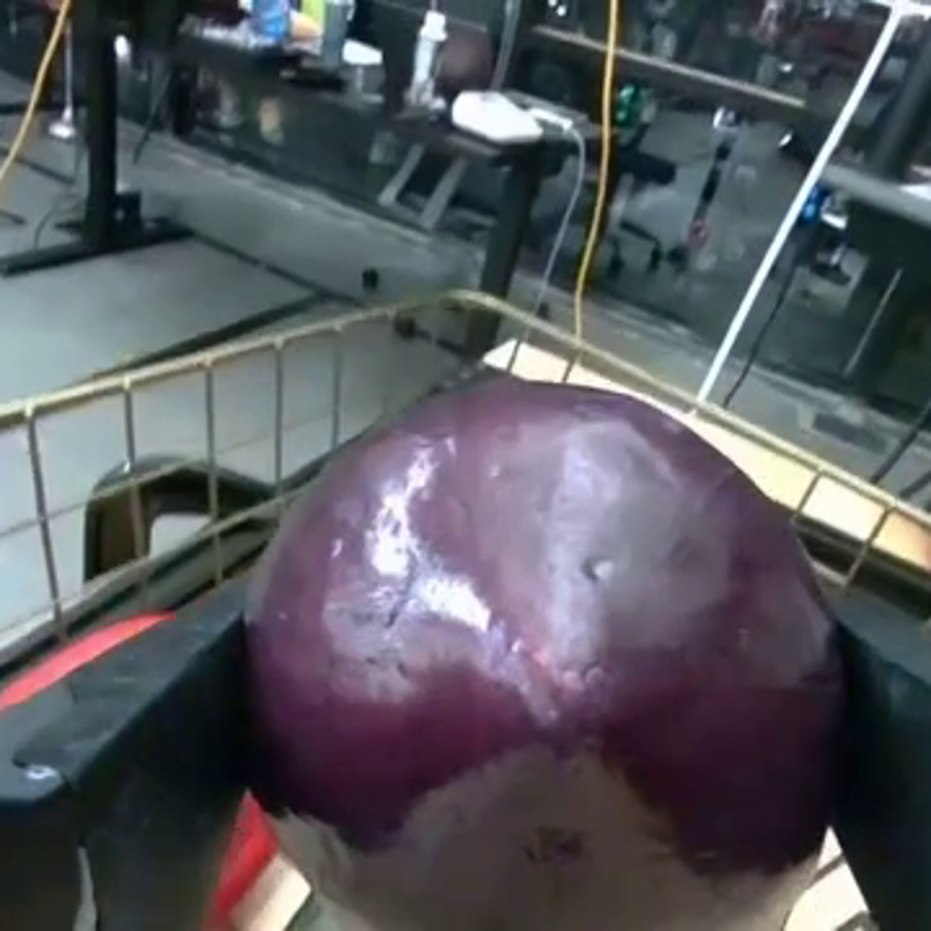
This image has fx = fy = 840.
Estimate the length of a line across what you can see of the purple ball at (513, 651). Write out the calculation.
Real size ≈ 5.9 cm
Edge pixels: (249, 651), (836, 651)
Size in pixels = 836 − 249 = 587 px
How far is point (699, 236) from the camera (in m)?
3.067
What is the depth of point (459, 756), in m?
0.071
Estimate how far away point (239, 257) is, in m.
2.846
